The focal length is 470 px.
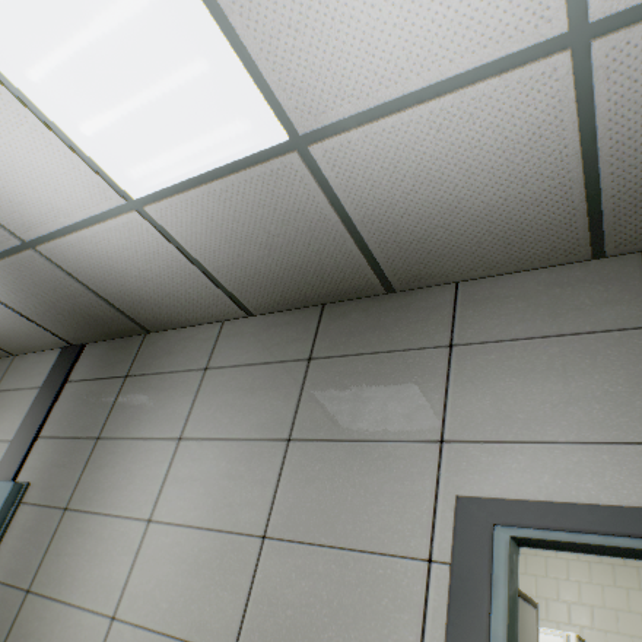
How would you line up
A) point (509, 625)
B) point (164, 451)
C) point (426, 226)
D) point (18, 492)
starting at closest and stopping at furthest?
point (509, 625) → point (426, 226) → point (164, 451) → point (18, 492)

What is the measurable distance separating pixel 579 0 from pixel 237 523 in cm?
238

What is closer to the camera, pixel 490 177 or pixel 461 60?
pixel 461 60

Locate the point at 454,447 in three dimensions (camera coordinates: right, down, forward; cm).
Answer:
(57, 54, 191)

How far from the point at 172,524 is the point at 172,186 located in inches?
68.3

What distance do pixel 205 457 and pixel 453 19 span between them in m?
2.28

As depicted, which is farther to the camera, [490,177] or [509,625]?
[490,177]

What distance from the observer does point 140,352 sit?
11.8 ft

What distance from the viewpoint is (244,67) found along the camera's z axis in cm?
176

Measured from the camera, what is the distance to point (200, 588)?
2.13 meters

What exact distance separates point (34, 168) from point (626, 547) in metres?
2.97

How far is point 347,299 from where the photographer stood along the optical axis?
2.76m

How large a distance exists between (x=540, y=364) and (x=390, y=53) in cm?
131

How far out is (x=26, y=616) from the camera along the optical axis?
260 cm

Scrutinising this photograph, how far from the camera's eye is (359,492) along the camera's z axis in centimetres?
201

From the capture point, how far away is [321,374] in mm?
2533

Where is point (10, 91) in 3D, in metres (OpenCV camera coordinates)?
(-1.26, -0.92, 2.07)

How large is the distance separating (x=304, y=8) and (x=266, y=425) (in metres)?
1.83

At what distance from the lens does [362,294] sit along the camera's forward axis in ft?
8.72

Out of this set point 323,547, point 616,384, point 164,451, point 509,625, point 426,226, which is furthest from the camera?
point 164,451

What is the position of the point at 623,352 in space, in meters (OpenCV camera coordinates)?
(1.20, 0.13, 1.79)

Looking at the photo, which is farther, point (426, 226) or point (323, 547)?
point (426, 226)

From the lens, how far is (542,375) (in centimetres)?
190
